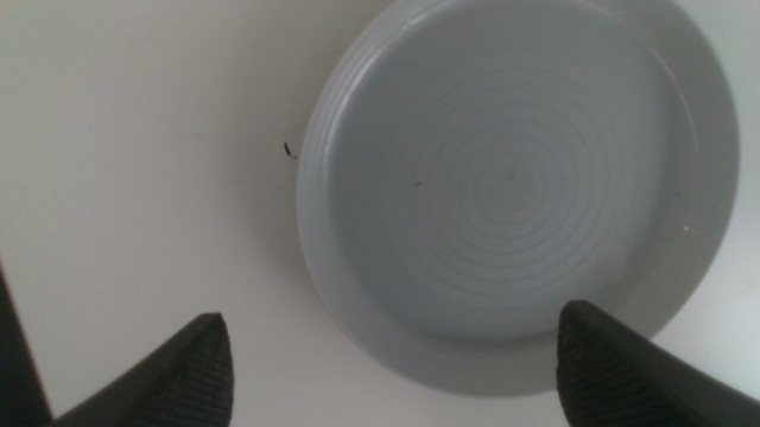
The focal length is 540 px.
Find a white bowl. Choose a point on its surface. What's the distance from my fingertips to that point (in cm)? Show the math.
Where the fingertips would meet: pixel (397, 353), depth ≈ 11.9 cm
White bowl: pixel (520, 153), depth ≈ 22.9 cm
Forward = object depth - fingertip depth = 22.9 - 11.9 = 11.0 cm
Right of the fingertips ≈ 5.6 cm
Down from the fingertips ≈ -5.7 cm
Total distance = sqrt(forward^2 + right^2 + down^2) = sqrt(11.0^2 + 5.6^2 + (-5.7)^2) = 13.6 cm
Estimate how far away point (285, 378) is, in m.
0.24
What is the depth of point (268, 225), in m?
0.23
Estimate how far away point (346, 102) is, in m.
0.22
